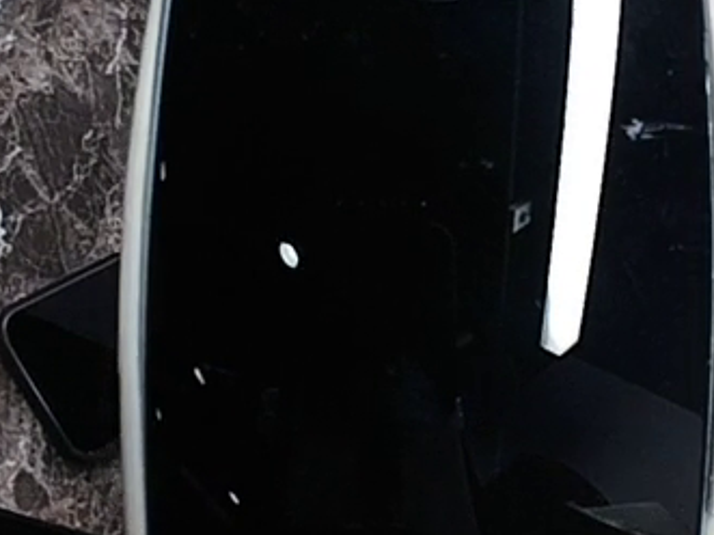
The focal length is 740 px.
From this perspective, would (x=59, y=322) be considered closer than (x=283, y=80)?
No

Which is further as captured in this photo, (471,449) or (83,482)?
(83,482)

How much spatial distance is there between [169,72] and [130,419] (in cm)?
4.2

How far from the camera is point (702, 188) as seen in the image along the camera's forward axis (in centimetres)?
8.3

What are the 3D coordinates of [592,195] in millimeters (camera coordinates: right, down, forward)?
(28, -8, 84)

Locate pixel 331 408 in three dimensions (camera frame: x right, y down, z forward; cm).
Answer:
(-0.3, 1.6, 8.4)

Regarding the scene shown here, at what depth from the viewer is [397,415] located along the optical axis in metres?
0.084

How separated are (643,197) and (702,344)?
0.063 feet

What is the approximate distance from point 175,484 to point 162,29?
0.182 ft

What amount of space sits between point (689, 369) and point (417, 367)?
33 mm

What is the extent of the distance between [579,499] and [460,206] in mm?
38

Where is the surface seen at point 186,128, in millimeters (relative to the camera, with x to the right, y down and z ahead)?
(-21, -17, 87)

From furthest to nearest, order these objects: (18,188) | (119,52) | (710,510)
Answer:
(119,52) > (18,188) > (710,510)

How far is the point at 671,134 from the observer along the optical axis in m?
0.083

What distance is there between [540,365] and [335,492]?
0.092 feet

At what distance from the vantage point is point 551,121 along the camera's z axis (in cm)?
8.5

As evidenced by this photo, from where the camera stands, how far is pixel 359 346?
8.5 centimetres

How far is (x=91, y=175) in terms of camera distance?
0.372m

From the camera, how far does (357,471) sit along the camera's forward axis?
0.084m

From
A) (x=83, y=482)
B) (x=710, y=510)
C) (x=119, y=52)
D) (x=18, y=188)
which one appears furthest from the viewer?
(x=119, y=52)

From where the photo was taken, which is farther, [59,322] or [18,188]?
[18,188]

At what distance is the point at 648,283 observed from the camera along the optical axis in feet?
0.273

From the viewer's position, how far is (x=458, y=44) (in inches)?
3.38
